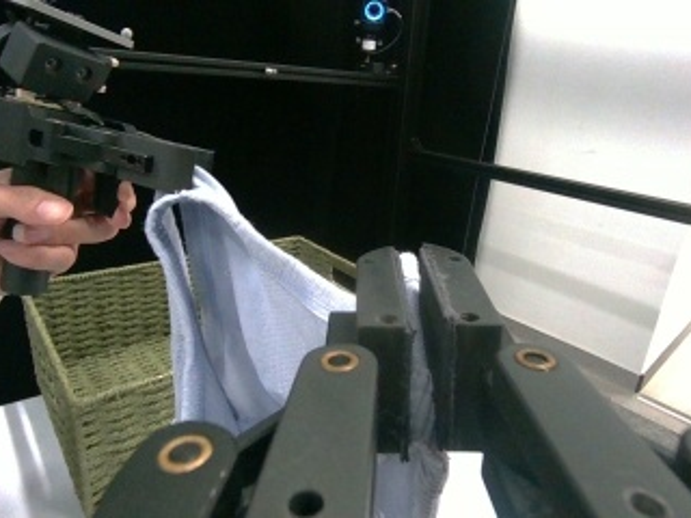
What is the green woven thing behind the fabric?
A basket
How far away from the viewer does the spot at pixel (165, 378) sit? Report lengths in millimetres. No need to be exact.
400 mm.
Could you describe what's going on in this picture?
Two dark grippers are holding up a light blue cloth, one in the foreground and one at the left held by a person's hand. Behind the cloth is a green woven basket on a white surface. The background has black panels and a bright white area on the right.
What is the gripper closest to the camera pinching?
A light blue cloth
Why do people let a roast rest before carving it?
Resting helps the meat hold on to its juices when it is sliced.
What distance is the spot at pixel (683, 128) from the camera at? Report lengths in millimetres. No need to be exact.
1419 mm.
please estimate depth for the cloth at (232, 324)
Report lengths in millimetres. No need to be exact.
160 mm.
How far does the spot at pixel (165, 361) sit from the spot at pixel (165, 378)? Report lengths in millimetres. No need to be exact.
237 mm.
